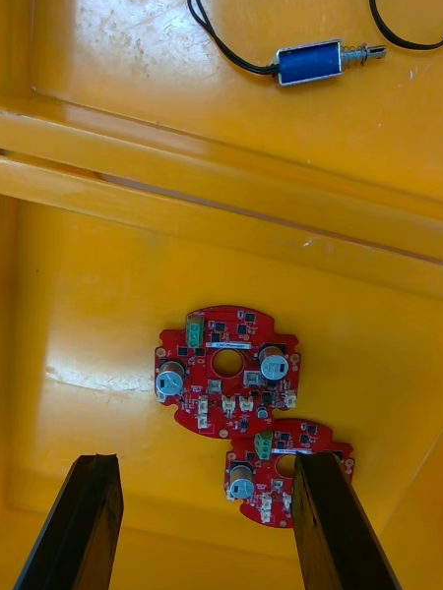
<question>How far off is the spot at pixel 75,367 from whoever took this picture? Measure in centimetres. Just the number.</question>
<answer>25.6</answer>
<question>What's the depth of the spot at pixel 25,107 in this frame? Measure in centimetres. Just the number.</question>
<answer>15.5</answer>
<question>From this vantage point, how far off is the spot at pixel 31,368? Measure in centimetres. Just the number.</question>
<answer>25.7</answer>
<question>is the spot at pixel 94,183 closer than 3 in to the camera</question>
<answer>Nope.</answer>
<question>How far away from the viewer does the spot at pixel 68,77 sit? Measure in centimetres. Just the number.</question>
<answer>18.9</answer>
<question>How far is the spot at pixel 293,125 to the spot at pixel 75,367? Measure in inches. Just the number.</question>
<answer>7.9</answer>
